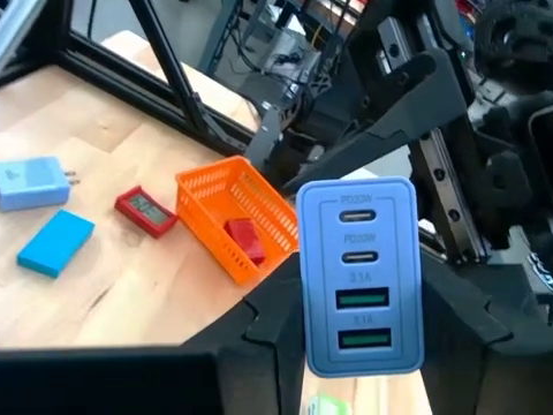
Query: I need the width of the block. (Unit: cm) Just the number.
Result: 3.8
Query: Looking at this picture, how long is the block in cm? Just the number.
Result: 6.2
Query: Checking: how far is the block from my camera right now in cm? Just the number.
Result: 34.4
